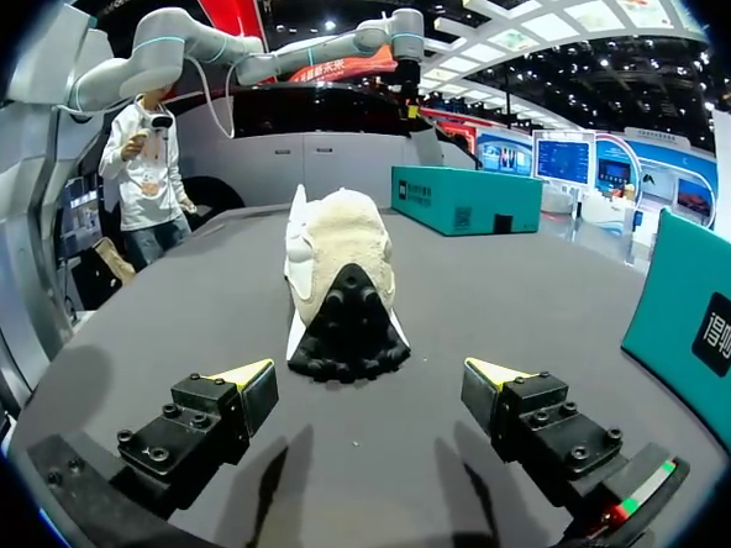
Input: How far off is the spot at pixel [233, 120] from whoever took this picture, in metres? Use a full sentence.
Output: Along the camera's viewing axis, the spot at pixel [233, 120] is 2.072 m out.
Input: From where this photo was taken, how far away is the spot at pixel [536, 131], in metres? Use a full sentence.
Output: In camera coordinates, the spot at pixel [536, 131] has a depth of 5.410 m.
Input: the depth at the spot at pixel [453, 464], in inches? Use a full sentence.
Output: Relative to the camera, the spot at pixel [453, 464] sits at a depth of 4.2 in.
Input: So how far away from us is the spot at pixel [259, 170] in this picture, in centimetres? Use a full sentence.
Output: Along the camera's viewing axis, the spot at pixel [259, 170] is 231.1 cm out.
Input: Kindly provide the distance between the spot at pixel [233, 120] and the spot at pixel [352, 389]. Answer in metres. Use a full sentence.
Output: Measured in 3D, the distance from the spot at pixel [233, 120] to the spot at pixel [352, 389] is 2.835 m.
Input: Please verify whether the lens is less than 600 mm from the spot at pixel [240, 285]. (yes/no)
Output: Yes
